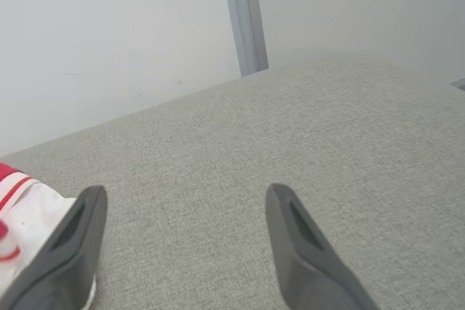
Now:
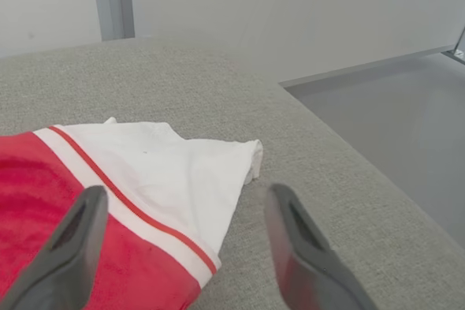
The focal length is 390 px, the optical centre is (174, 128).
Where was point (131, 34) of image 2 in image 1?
[265, 66]
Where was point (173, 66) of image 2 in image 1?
[332, 83]
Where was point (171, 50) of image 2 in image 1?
[324, 69]
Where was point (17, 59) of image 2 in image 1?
[182, 100]
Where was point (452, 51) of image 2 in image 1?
out of view
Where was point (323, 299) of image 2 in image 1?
on the gripper
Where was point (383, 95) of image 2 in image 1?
out of view
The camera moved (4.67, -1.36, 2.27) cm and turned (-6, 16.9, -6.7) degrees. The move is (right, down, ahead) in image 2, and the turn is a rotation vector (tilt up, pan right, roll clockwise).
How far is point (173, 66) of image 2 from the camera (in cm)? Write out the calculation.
In image 1: (332, 83)
Lens distortion: small
Without the rotation = (332, 83) rotated by (6, -16.9, 6.7) degrees = (217, 57)
Shift in x = 217 - 173 = 44 px
Pixels from centre = 217 - 174 = 43 px
Depth = (focal length × move right - pixels from centre × move ahead) / shift = (390 × 4.67 - 43 × 2.27) / 44 = (1821.3 - 97.61) / 44 = 1723.69 / 44 = 39.2 cm
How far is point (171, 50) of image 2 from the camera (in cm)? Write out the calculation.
In image 1: (324, 69)
Lens distortion: small
Without the rotation = (324, 69) rotated by (6, -16.9, 6.7) degrees = (212, 42)
Shift in x = 212 - 171 = 41 px
Pixels from centre = 212 - 174 = 38 px
Depth = (focal length × move right - pixels from centre × move ahead) / shift = (390 × 4.67 - 38 × 2.27) / 41 = (1821.3 - 86.26) / 41 = 1735.04 / 41 = 42.3 cm
